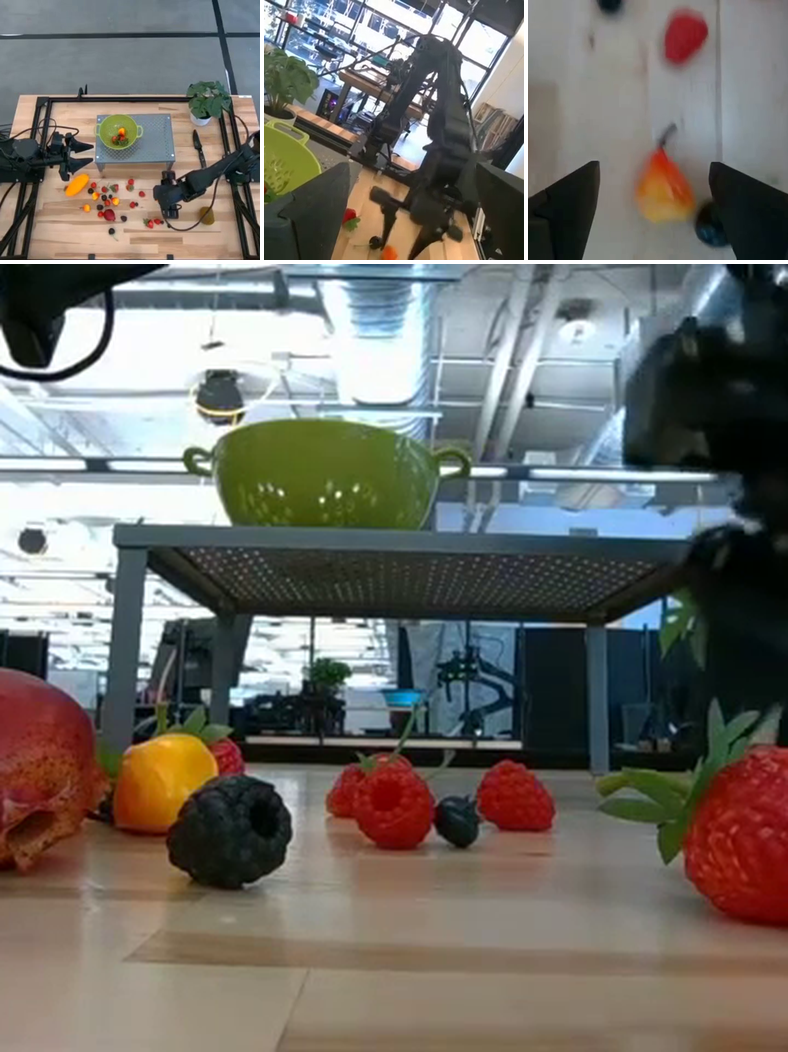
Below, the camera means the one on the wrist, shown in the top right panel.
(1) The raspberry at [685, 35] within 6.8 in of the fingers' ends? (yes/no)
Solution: yes
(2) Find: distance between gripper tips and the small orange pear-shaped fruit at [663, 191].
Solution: about 0.012 m
